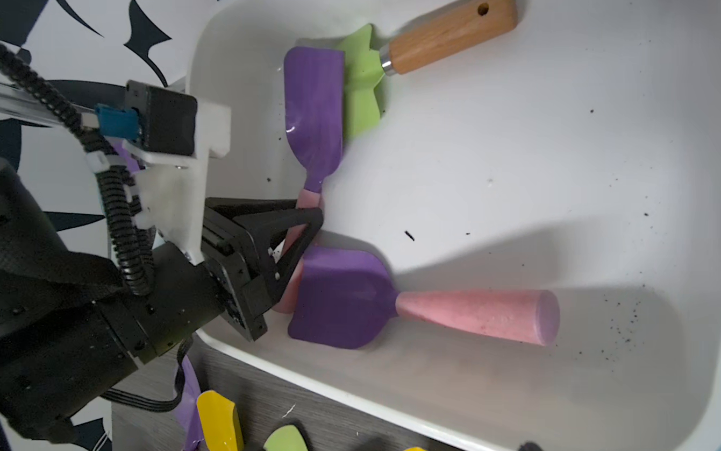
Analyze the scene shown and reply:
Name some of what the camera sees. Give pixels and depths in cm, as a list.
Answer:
- pink handle [481,315]: 19.9 cm
- wooden handle [449,30]: 22.5 cm
- purple shovel [315,107]: 29.8 cm

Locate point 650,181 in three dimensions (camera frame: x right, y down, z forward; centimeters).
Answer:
(14.6, -2.1, 16.9)

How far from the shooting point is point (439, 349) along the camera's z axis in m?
0.229

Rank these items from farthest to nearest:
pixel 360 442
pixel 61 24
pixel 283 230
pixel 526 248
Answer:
pixel 61 24 → pixel 360 442 → pixel 283 230 → pixel 526 248

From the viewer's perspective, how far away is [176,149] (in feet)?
0.651

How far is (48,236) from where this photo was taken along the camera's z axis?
0.573 ft

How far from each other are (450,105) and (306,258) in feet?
0.515

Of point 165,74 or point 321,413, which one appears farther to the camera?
point 165,74

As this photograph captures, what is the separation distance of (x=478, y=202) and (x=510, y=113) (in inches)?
2.09

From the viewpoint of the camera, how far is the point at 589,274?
18.5cm

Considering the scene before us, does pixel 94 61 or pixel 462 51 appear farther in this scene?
pixel 94 61

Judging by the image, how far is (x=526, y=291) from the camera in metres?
0.191

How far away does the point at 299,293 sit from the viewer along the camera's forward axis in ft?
0.993

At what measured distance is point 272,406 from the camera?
0.360m

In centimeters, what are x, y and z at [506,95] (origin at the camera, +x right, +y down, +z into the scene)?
(9.0, -7.3, 21.8)

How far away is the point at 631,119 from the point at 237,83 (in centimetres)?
28.1

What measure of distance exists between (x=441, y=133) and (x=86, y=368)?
0.236m

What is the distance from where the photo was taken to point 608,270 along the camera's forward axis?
17.9 centimetres
